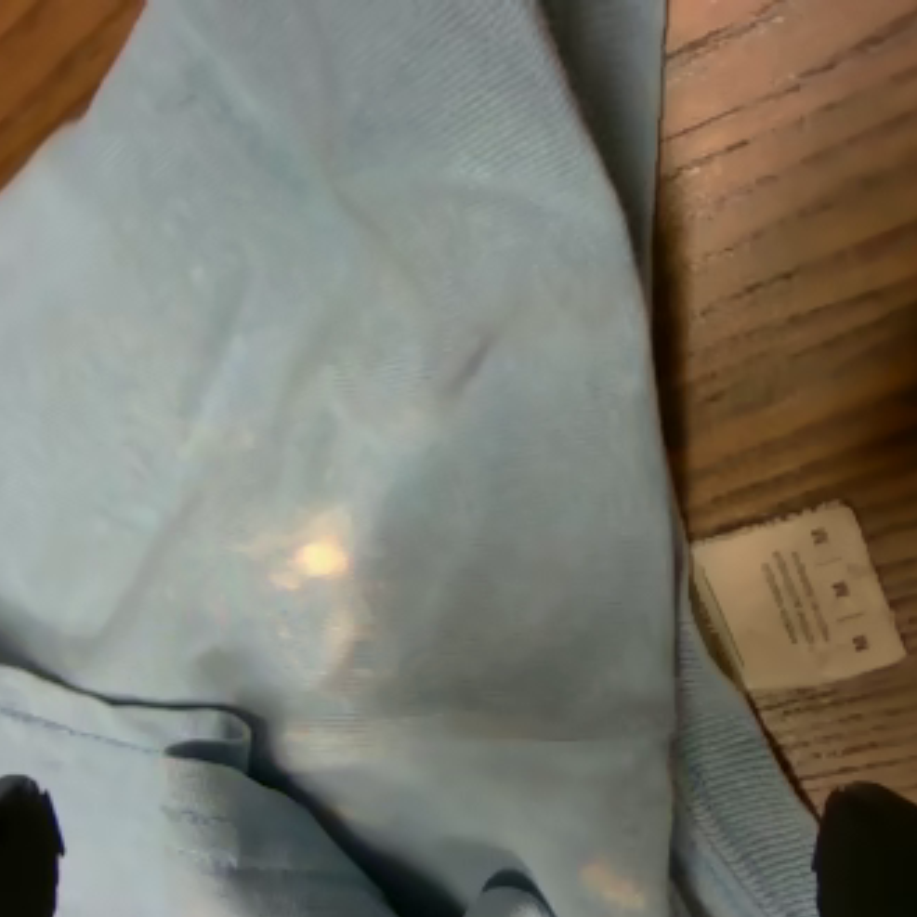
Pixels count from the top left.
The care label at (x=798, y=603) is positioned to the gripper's right.
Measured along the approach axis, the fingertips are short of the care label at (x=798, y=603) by 1.8 inches.
